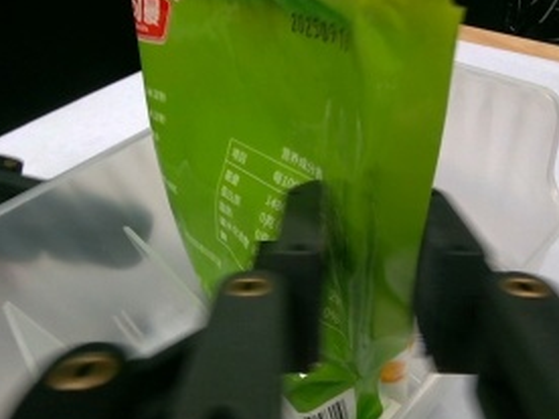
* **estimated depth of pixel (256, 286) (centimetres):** 7.2
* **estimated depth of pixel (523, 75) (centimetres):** 33.0
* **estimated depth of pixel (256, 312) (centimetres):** 6.6
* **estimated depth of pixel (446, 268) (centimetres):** 7.2
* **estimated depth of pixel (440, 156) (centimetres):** 21.4
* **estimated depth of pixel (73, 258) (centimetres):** 18.8
